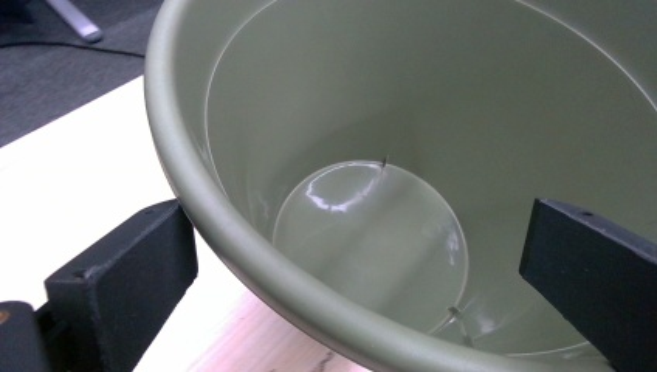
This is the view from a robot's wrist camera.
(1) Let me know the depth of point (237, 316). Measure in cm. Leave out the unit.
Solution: 24.9
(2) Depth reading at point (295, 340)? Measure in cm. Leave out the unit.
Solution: 24.4
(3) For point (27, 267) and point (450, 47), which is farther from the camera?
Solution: point (27, 267)
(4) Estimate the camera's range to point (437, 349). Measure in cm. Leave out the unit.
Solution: 6.2
